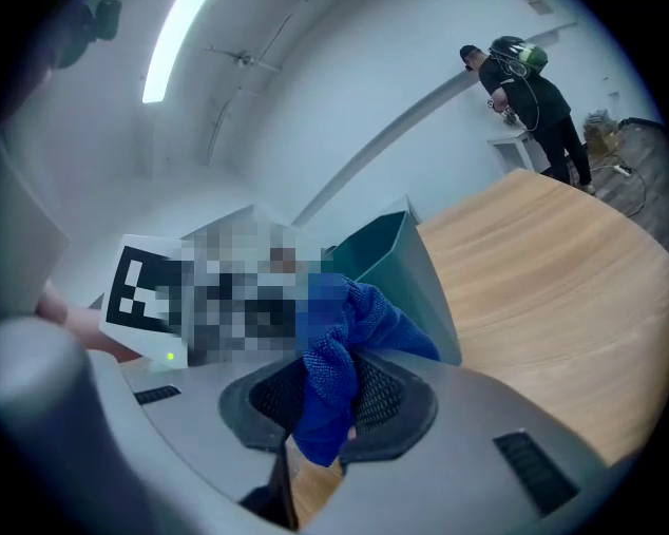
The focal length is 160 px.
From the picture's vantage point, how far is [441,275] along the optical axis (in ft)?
1.467

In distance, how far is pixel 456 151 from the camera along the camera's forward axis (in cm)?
130.1

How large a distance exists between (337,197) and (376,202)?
553 millimetres

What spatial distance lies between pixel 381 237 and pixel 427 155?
1.991 meters

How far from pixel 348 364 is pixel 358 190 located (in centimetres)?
223.4

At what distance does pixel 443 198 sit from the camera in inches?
65.73

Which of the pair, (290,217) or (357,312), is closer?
(357,312)

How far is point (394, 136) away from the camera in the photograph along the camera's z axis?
4.838 ft

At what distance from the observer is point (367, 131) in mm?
1464

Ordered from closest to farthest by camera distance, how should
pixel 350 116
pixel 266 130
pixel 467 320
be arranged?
pixel 467 320
pixel 350 116
pixel 266 130

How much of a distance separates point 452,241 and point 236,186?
294.2 cm

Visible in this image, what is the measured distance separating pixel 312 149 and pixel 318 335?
7.624 feet

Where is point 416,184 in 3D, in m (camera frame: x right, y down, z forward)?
(1.001, -1.011, 1.702)

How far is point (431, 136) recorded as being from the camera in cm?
132.6

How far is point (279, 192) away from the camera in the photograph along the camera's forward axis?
229.7 centimetres

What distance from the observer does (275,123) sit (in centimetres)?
166.9

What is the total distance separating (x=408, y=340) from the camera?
11.1 centimetres

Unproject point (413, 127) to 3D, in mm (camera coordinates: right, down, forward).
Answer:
(889, -1563, 1338)

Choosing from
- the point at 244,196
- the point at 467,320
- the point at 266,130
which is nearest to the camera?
the point at 467,320

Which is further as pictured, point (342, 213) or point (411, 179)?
point (342, 213)

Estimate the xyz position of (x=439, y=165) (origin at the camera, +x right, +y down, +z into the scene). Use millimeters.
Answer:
(1219, -1175, 1471)

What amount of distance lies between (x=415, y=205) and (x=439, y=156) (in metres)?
0.656

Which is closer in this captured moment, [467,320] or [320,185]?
[467,320]
